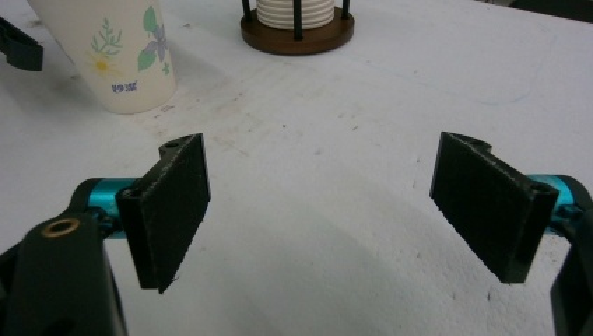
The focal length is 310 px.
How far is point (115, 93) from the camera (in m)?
0.191
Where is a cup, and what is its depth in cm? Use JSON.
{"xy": [108, 31], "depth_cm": 16.5}
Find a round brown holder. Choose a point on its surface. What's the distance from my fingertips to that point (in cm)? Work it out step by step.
Where the fingertips would meet: at (320, 185), depth ~ 11.2 cm
Round brown holder: at (270, 39), depth ~ 25.4 cm
Ahead = object depth - fingertip depth = 25.4 - 11.2 = 14.2 cm
Right of the fingertips ~ -3.0 cm
Down from the fingertips ~ -11.3 cm
Distance = sqrt(ahead**2 + right**2 + down**2) = sqrt(14.2**2 + (-3.0)**2 + (-11.3)**2) = 18.4 cm
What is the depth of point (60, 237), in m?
0.061
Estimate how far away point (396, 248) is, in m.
0.130
